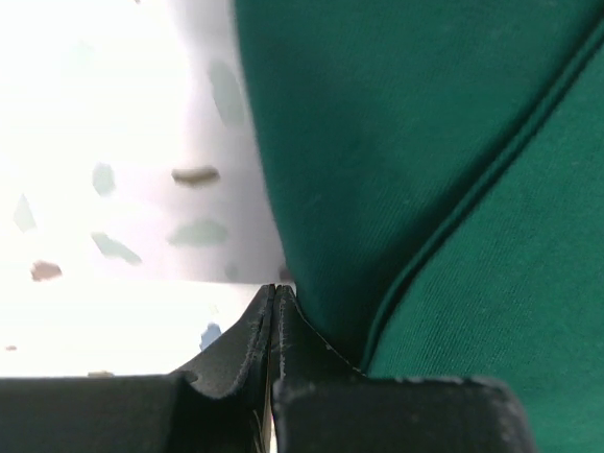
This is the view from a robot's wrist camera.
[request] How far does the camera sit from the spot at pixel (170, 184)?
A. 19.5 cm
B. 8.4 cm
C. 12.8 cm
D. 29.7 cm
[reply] C
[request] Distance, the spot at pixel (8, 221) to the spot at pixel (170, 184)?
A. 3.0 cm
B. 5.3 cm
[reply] B
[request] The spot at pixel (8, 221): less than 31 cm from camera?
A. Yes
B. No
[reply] A
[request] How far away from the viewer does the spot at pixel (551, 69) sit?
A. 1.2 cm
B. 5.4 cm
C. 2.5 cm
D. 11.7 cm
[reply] D
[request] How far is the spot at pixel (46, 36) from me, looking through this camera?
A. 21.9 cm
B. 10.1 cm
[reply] B
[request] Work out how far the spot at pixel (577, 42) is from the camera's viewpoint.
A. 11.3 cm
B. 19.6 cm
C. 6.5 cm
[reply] A
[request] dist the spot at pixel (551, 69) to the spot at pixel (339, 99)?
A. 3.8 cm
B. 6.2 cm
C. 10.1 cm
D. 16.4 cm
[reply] B
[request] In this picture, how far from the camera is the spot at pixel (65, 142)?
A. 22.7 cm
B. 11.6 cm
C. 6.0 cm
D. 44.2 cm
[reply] B
